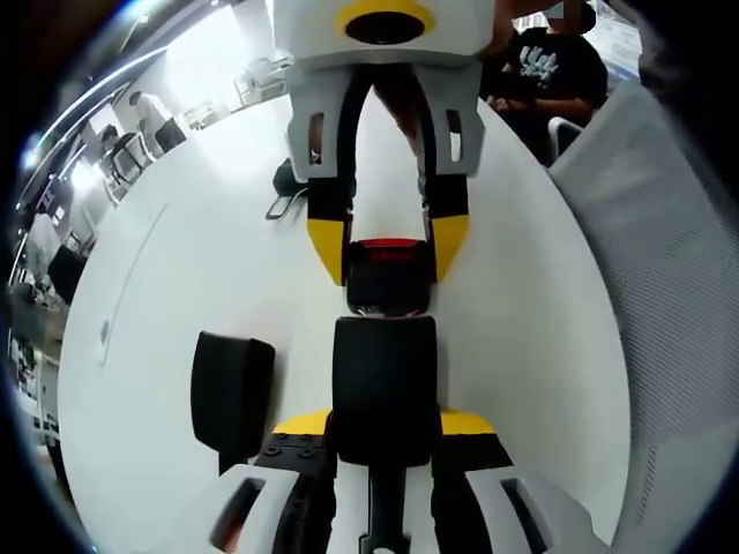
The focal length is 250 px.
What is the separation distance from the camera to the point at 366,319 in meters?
0.115

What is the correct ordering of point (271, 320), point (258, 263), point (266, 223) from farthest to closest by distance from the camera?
point (266, 223) → point (258, 263) → point (271, 320)

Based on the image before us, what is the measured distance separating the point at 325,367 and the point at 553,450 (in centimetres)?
15.5

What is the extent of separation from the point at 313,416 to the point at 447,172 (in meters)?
0.133

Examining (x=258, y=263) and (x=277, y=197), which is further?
(x=277, y=197)

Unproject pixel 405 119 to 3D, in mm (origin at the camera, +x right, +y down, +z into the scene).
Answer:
(15, -104, 119)

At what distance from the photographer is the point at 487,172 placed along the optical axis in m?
0.212

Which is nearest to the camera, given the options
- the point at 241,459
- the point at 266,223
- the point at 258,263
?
the point at 241,459

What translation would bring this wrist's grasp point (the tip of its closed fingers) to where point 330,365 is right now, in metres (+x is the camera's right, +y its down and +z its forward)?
(-0.033, -0.016, 0.024)

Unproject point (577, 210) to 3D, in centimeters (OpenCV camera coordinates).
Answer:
(20.5, -8.6, 18.3)

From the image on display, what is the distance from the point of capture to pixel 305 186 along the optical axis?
202 mm

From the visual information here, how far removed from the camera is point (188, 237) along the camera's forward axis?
0.704ft

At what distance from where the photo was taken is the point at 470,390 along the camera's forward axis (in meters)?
0.126

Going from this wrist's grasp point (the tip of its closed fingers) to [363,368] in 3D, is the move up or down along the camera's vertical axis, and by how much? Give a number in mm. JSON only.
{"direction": "up", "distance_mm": 25}

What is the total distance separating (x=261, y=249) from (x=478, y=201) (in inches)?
7.54

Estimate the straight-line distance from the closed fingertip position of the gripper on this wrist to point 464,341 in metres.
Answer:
0.061

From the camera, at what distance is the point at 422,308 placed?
0.143 meters

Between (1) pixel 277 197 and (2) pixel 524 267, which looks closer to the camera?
(2) pixel 524 267

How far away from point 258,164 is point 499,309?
328mm

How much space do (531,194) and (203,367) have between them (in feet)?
0.992

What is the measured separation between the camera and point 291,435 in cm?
7.7

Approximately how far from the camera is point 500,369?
129mm

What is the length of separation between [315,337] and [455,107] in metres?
0.152

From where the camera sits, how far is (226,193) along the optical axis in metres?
0.243

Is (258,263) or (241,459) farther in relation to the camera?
(258,263)

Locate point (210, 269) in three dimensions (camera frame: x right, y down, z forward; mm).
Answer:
(-156, -22, 186)

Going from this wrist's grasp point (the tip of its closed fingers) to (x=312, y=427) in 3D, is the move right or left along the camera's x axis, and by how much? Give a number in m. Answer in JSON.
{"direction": "left", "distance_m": 0.031}
